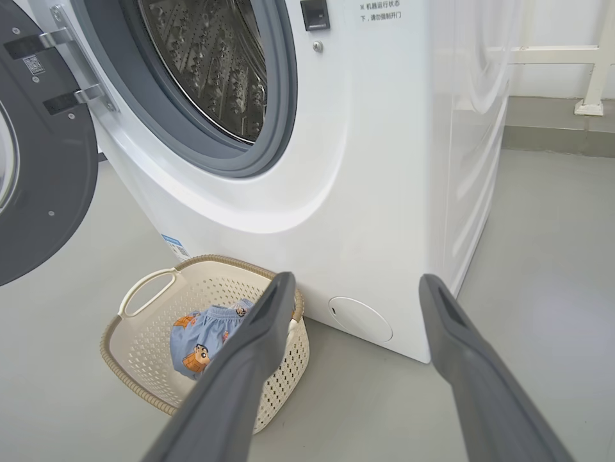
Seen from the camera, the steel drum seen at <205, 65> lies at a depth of 20.7 inches.
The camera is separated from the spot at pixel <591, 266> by 20.2 inches.
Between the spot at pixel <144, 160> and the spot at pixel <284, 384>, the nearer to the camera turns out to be the spot at pixel <284, 384>.
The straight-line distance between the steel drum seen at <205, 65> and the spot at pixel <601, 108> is 38.4 inches.
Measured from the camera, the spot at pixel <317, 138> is 12.4 inches away.
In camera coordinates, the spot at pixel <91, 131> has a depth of 19.7 inches.
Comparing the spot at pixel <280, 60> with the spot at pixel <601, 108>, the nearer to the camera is the spot at pixel <280, 60>.
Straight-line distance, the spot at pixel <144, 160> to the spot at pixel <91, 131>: 3.1 inches.
